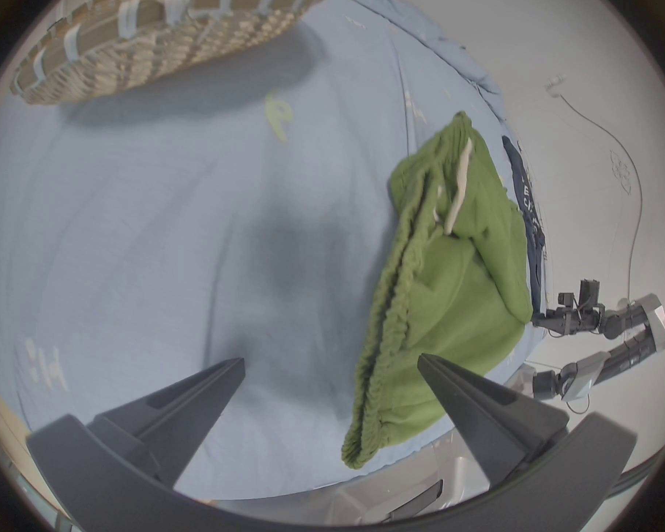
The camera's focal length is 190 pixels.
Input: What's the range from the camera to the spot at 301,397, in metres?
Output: Roughly 0.102m
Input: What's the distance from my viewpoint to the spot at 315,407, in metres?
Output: Roughly 0.105m
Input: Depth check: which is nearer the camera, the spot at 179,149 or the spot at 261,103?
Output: The spot at 179,149
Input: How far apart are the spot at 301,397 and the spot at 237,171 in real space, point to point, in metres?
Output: Roughly 0.143m
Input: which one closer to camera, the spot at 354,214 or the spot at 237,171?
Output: The spot at 237,171
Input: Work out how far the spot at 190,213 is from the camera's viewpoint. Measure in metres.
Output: Roughly 0.086m
